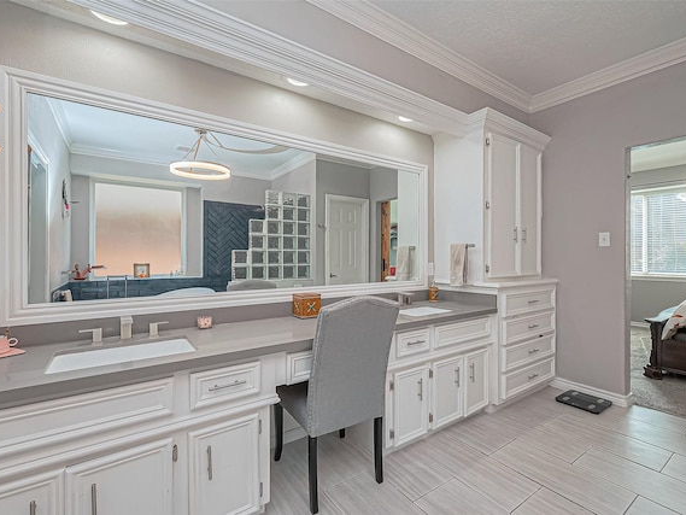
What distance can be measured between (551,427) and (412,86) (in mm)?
2611

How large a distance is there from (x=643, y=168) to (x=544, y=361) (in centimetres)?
451

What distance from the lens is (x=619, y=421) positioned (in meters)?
2.45

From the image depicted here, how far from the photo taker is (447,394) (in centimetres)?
231

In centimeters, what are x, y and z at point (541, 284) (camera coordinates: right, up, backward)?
(173, -23, -293)

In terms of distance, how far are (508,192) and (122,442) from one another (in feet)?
9.70

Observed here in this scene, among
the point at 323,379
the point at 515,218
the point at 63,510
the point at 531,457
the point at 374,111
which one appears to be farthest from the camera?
the point at 515,218

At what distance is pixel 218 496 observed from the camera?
1.42m

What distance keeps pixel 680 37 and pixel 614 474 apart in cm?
288

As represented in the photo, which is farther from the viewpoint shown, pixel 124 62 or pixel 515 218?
pixel 515 218

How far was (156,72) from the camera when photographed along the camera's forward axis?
1764 mm

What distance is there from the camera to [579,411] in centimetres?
261

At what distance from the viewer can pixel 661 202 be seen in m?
5.39

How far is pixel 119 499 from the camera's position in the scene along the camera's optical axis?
1226 millimetres

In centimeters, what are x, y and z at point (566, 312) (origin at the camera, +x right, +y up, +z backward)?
(203, -50, -305)

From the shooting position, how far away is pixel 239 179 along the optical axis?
209 centimetres

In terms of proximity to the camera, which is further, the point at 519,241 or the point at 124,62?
the point at 519,241

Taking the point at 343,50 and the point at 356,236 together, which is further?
the point at 356,236

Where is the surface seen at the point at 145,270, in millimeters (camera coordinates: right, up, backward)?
(-1026, -69, -1808)

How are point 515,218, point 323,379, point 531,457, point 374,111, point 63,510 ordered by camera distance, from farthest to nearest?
point 515,218 → point 374,111 → point 531,457 → point 323,379 → point 63,510

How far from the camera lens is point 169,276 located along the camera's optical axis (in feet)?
6.11

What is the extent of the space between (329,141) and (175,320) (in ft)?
4.88

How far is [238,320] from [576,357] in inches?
114
